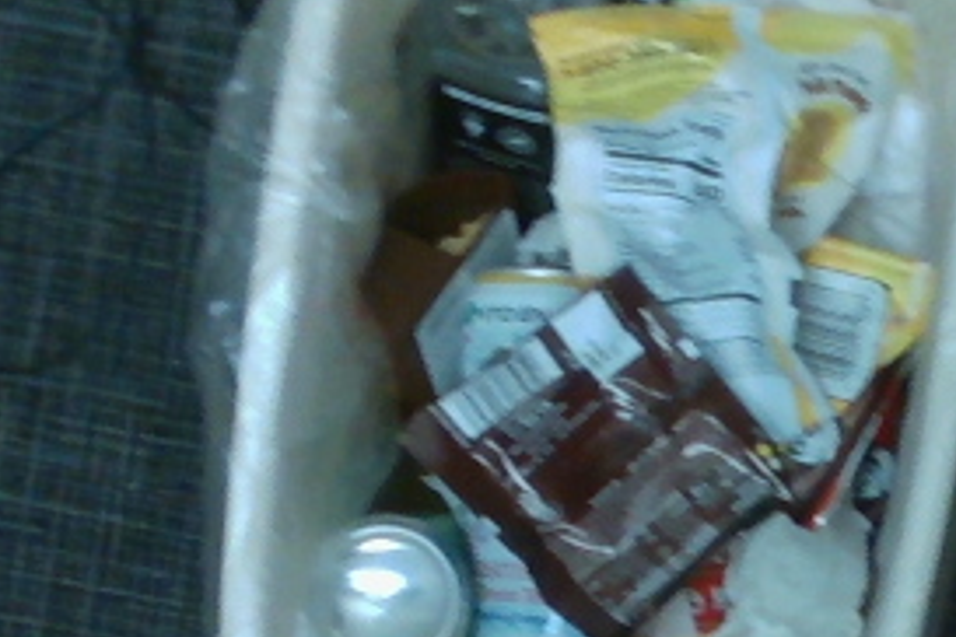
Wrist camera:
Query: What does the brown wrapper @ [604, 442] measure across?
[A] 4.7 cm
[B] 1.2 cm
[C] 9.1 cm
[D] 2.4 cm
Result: [C]
